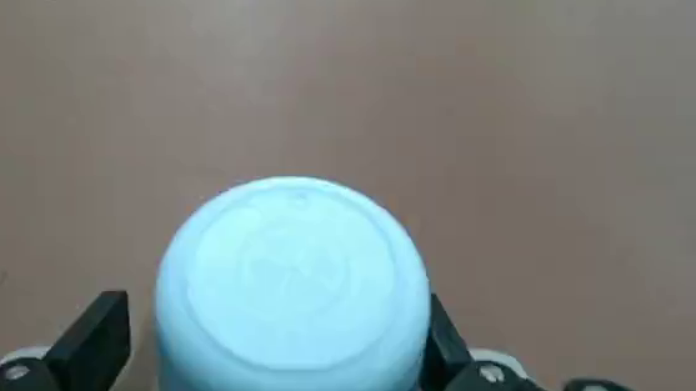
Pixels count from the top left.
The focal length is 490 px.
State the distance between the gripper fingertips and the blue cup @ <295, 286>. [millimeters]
The gap is 58 millimeters.

